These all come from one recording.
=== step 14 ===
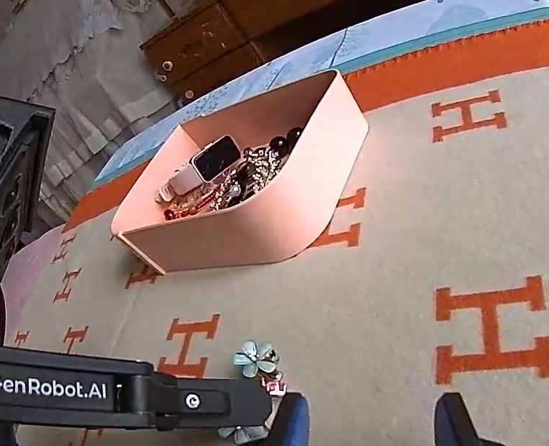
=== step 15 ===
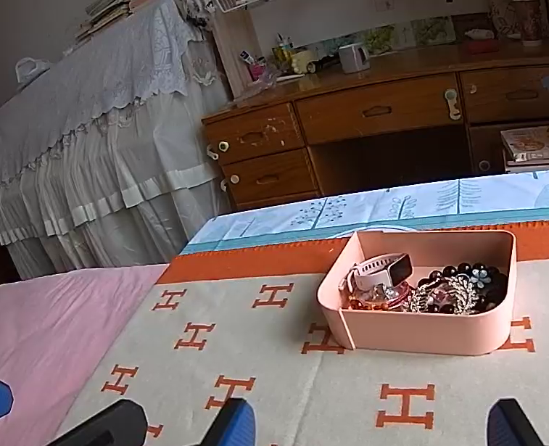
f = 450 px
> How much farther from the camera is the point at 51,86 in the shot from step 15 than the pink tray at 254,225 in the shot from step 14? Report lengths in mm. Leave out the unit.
1617
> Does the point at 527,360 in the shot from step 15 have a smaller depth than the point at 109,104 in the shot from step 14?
Yes.
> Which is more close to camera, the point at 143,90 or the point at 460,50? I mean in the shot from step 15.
point at 460,50
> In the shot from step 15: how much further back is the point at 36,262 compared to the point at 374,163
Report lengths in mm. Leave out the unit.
618
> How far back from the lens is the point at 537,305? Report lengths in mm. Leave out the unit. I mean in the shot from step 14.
144
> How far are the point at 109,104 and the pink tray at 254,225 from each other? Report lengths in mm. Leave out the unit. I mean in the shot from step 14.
1383
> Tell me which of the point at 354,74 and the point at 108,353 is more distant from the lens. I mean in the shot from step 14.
point at 354,74
